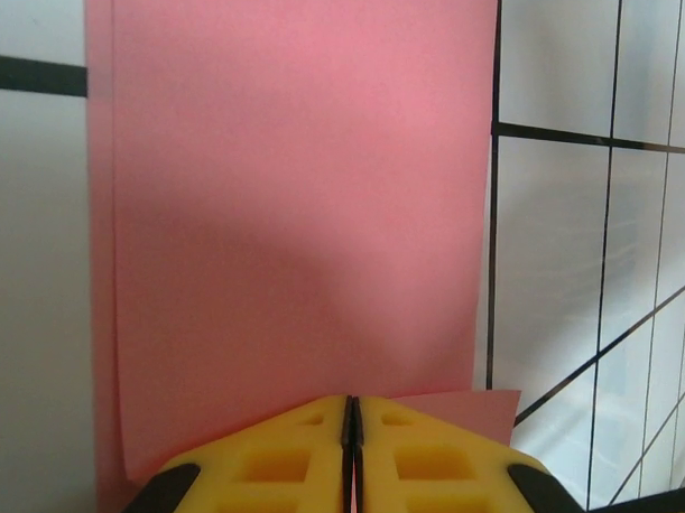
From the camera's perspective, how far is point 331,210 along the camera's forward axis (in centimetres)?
9.0

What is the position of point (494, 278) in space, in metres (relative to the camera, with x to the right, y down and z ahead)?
(0.047, 0.007, 0.137)

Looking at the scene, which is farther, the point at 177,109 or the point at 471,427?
the point at 471,427

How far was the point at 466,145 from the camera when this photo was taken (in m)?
0.12

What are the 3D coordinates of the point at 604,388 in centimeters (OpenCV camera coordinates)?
(13.3, 6.7, 22.2)

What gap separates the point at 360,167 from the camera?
0.308ft

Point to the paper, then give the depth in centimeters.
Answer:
[294,207], 8.4 centimeters

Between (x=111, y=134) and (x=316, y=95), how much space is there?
3.8 cm

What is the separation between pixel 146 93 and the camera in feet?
0.21

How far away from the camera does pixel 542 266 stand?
0.518ft

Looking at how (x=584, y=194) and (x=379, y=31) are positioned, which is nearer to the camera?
(x=379, y=31)

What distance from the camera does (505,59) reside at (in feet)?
0.42

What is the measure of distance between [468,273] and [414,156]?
0.04 metres

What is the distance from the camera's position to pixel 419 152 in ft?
0.35

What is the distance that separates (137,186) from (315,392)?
5.3cm

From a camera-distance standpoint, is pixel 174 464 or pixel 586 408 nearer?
pixel 174 464

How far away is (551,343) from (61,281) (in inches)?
6.53

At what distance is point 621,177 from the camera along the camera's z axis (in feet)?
0.68
